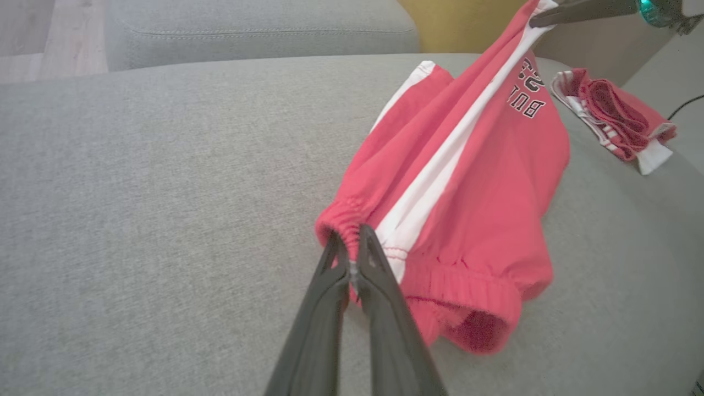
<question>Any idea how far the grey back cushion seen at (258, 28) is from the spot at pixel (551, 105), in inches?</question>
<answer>16.1</answer>
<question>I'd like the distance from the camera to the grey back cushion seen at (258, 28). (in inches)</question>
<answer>15.9</answer>
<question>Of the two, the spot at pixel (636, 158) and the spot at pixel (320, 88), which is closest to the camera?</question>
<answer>spot at pixel (320, 88)</answer>
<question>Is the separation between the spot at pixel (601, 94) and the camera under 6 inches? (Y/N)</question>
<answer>N</answer>
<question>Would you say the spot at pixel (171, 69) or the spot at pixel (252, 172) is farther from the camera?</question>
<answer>spot at pixel (171, 69)</answer>
